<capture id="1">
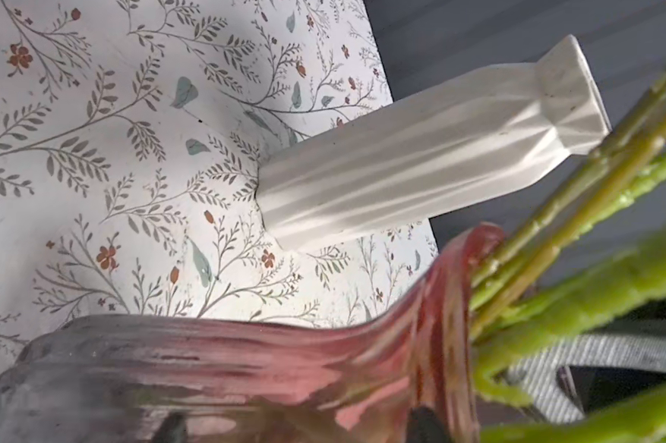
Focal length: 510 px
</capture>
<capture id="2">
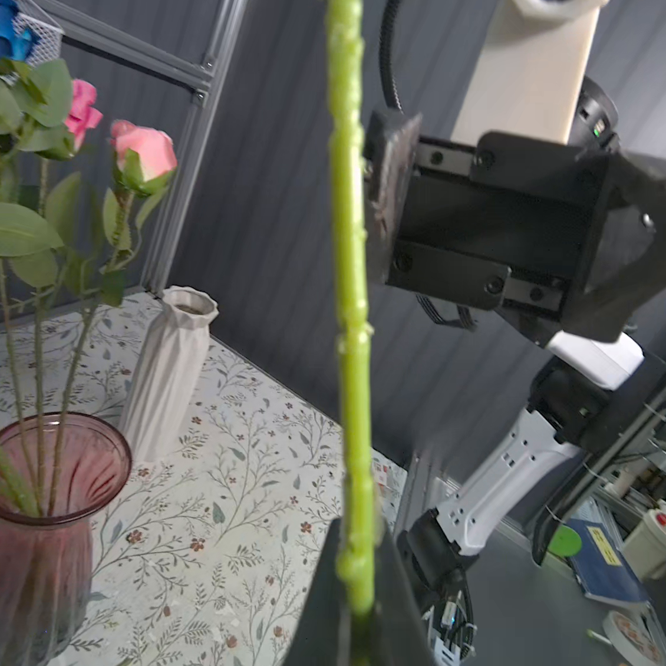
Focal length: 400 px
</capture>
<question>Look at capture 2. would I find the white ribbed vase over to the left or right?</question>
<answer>Left</answer>
